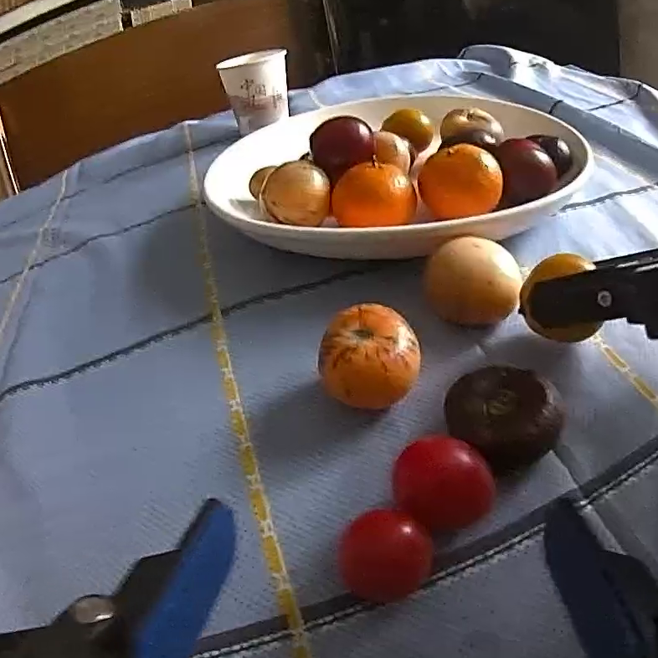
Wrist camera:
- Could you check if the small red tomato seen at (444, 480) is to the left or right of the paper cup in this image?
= right
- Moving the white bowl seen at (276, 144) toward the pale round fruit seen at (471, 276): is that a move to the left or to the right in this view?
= right
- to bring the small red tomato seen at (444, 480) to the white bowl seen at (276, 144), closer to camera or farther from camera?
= farther
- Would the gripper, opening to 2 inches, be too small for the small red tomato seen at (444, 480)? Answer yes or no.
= No.
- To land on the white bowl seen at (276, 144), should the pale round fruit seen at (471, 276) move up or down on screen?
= up
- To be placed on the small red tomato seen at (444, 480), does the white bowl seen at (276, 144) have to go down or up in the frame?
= down
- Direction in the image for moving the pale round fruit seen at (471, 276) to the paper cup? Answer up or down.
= up
